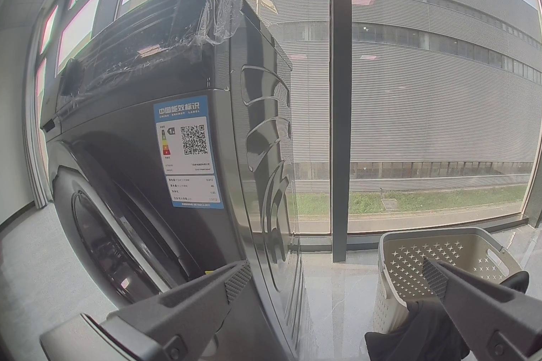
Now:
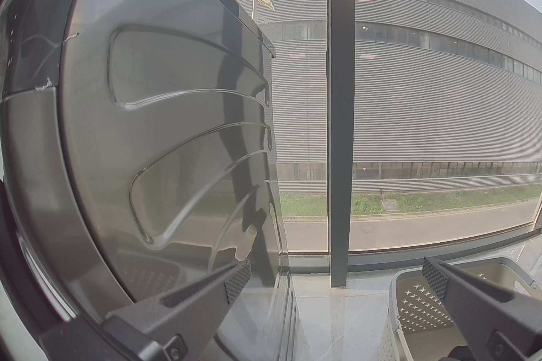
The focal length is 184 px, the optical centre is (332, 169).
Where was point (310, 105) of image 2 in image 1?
[311, 105]
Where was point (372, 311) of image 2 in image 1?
[368, 282]
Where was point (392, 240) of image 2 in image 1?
[386, 223]
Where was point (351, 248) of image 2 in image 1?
[350, 231]
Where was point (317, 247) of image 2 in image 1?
[321, 228]
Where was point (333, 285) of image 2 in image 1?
[334, 260]
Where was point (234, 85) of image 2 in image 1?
[274, 93]
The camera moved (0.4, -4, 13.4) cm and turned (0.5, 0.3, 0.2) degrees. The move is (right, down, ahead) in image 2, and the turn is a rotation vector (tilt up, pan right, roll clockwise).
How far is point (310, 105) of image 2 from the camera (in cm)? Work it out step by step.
In image 1: (311, 105)
Lens distortion: small
Without the rotation = (311, 105) rotated by (-0.5, -0.3, -0.2) degrees = (310, 107)
Disparity in y = 107 − 105 = 2 px, too small to triangulate
Depth by eye ≈ 61.1 cm
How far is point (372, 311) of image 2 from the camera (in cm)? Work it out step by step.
In image 1: (368, 282)
Lens distortion: too large to triangulate
Depth by eye ≈ 57.5 cm
